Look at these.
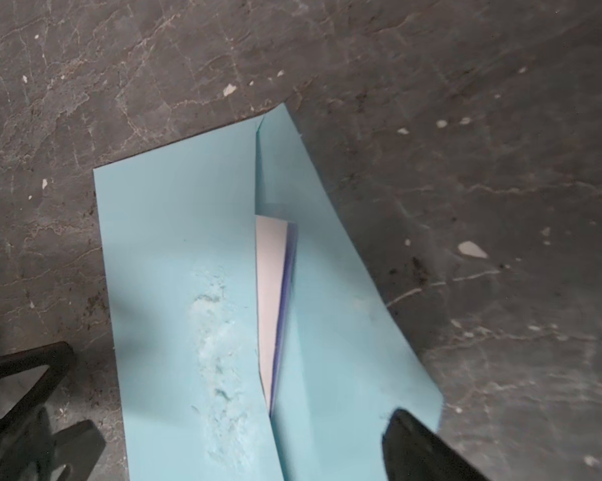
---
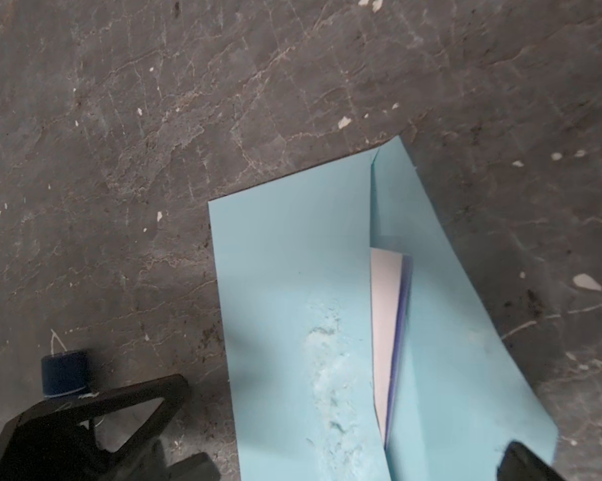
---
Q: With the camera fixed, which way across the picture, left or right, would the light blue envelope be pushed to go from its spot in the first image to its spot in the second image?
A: Right.
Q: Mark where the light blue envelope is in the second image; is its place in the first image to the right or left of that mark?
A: Left.
